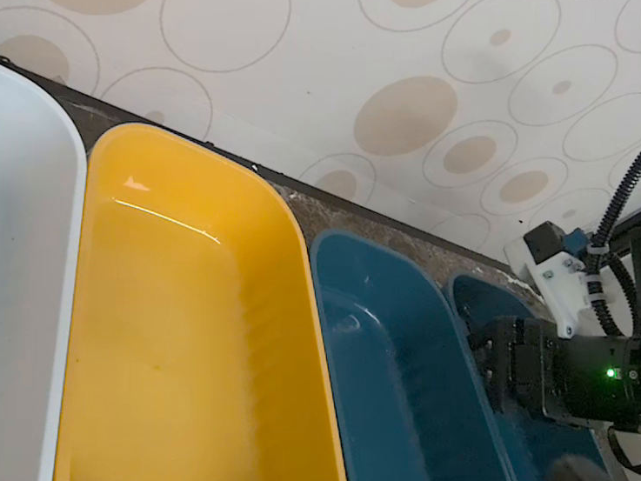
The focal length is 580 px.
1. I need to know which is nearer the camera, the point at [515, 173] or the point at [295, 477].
the point at [295, 477]
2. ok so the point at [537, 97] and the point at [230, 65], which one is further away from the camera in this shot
the point at [537, 97]
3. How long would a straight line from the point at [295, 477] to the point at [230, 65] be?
300 millimeters
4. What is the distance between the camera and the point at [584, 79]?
599 millimeters
